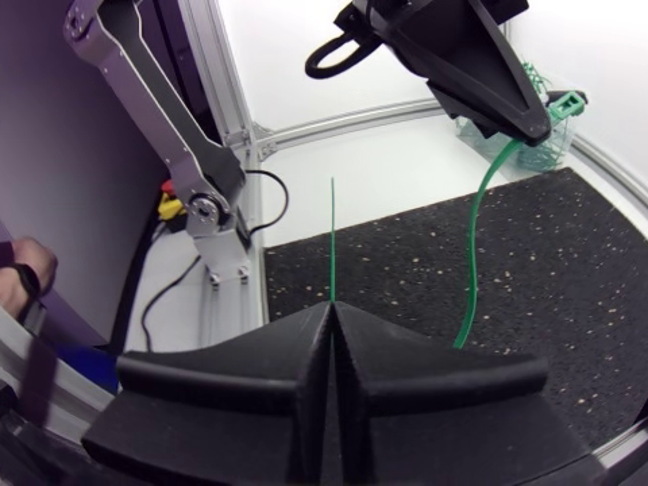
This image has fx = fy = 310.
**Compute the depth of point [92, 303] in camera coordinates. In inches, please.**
Roughly 50.3 in.

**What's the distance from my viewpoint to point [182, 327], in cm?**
Roughly 37.3 cm.

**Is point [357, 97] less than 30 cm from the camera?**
No.

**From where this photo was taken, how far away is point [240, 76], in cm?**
Roughly 60.1 cm.

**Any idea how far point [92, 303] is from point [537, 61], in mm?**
Roughly 2082 mm.

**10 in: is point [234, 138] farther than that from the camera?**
Yes.

